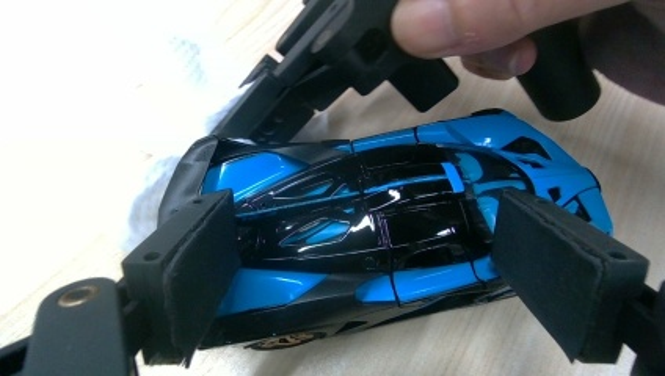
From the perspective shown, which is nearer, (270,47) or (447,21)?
(447,21)

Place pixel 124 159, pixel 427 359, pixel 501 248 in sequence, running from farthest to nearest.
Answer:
pixel 124 159
pixel 427 359
pixel 501 248

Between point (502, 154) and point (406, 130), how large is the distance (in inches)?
1.32

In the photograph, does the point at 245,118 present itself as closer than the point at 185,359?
No

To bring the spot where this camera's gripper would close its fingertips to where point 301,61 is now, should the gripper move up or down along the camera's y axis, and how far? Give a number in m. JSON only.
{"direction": "up", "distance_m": 0.046}

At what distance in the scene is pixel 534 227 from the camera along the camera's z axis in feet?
0.234

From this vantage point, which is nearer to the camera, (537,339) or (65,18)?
(537,339)

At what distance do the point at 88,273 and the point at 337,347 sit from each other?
0.094 meters

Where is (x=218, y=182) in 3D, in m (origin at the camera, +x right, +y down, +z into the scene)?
(-0.036, -0.002, 0.110)

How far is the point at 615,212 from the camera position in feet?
0.443

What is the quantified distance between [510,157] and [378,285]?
6.5cm

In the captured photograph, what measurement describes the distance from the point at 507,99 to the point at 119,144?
0.188m

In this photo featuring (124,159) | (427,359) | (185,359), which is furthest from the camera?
(124,159)

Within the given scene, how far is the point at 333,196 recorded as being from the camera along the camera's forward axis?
10.3 cm

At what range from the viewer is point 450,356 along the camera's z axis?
0.107 meters

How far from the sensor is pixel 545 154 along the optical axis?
119mm

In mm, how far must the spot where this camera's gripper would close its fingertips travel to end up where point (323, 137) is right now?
56

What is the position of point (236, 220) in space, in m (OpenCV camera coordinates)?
(-0.026, 0.009, 0.094)

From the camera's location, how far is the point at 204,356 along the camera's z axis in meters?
0.108

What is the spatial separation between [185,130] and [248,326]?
0.103 metres

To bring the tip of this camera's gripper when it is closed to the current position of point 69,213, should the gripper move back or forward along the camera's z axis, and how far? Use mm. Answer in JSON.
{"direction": "forward", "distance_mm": 24}

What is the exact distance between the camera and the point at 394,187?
10.2 cm

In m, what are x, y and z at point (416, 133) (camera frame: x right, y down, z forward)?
(0.030, -0.019, 0.120)

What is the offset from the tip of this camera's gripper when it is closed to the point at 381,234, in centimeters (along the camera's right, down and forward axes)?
(0.4, 0.7, -1.6)

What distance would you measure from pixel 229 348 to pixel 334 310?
0.043m

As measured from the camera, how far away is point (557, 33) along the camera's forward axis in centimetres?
11.4

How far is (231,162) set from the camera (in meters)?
0.114
